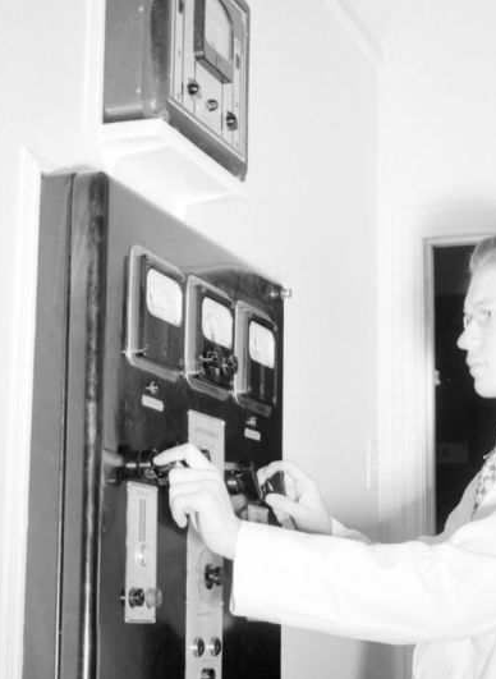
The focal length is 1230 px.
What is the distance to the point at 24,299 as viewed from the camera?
1.77m

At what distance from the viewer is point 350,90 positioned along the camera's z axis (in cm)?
331

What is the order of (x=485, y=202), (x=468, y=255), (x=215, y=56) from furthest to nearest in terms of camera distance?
(x=468, y=255) > (x=485, y=202) > (x=215, y=56)

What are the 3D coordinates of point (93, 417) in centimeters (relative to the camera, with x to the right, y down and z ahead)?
(-22, 11, 171)

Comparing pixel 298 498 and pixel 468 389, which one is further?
pixel 468 389

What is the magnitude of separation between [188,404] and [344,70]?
1.57 m

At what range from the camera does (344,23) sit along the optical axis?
10.8ft

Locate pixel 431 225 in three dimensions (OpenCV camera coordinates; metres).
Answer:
(0.52, -0.32, 3.46)

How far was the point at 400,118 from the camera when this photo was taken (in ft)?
11.6

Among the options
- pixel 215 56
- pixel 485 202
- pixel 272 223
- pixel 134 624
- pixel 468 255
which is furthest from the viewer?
pixel 468 255

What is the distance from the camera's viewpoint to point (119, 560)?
1.74 meters

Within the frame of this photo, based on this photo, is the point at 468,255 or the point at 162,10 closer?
the point at 162,10

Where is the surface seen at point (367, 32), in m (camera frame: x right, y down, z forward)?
(0.33, -0.86, 3.44)

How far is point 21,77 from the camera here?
71.7 inches

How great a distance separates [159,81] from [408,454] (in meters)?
1.72

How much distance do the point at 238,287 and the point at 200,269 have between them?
0.17m

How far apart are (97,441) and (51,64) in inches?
23.8

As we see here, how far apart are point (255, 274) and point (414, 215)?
128cm

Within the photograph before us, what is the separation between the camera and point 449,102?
3.51 metres

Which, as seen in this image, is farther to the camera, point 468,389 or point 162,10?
point 468,389

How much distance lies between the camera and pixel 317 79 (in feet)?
10.1

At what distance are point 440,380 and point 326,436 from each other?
1.59 meters

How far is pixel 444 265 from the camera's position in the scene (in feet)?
14.7
